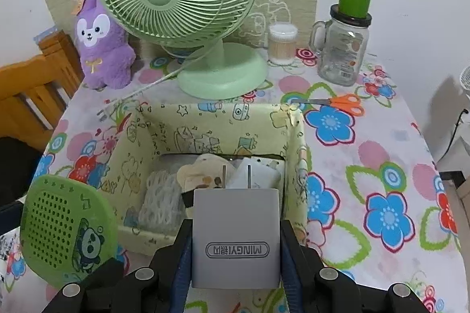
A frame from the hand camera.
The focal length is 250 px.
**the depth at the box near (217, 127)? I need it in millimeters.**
roughly 289 millimeters

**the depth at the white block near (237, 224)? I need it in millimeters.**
roughly 107 millimeters

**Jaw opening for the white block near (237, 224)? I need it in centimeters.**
roughly 3.8 centimeters

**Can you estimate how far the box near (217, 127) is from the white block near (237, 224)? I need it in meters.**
roughly 0.196 meters

